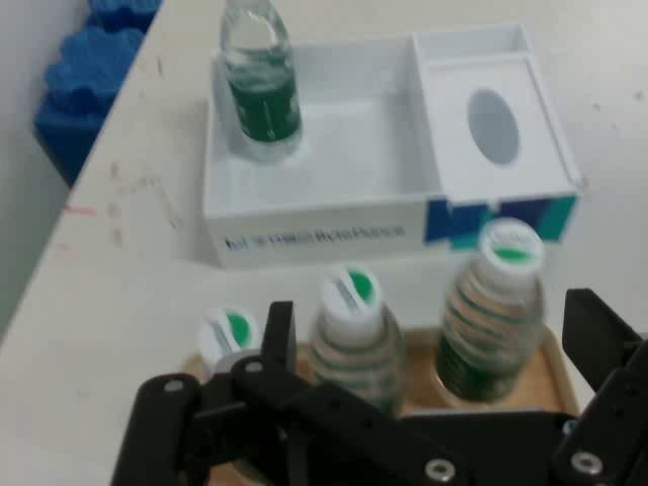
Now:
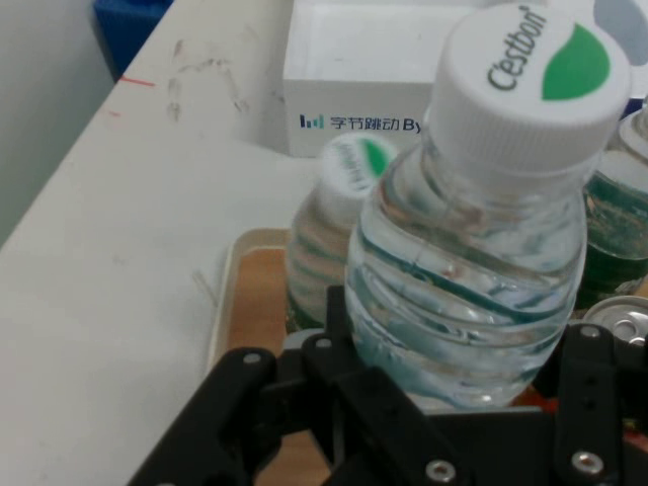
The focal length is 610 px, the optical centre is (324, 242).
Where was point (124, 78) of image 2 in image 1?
[68, 208]
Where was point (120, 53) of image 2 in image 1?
[66, 156]
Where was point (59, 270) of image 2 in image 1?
[27, 408]
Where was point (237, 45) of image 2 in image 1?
[168, 161]
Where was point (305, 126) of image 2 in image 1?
[231, 248]
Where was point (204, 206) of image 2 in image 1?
[150, 327]
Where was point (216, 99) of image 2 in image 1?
[153, 219]
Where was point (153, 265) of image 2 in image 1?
[109, 393]
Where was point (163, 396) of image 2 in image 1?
out of view
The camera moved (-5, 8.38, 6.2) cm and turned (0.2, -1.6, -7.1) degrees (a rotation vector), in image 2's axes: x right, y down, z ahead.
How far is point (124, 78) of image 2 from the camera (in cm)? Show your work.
Match in image 1: (68, 208)
Lens distortion: small
With the camera's turn undone = (68, 208) rotated by (-0.2, 1.6, 7.1) degrees = (94, 181)
Disparity in y = 181 - 78 = 103 px
Pixels from centre = 181 - 242 = -61 px
Depth = (focal length × move down - pixels from centre × move ahead) / disparity = (610 × 8.38 - (-61) × 6.2) / 103 = (5111.8 - (-378.2)) / 103 = 5490 / 103 = 53.3 cm
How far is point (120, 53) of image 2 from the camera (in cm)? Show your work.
Match in image 1: (66, 156)
Lens distortion: small
With the camera's turn undone = (66, 156) rotated by (-0.2, 1.6, 7.1) degrees = (98, 129)
Disparity in y = 129 - 53 = 76 px
Pixels from centre = 129 - 242 = -113 px
Depth = (focal length × move down - pixels from centre × move ahead) / disparity = (610 × 8.38 - (-113) × 6.2) / 76 = (5111.8 - (-700.6)) / 76 = 5812.4 / 76 = 76.5 cm
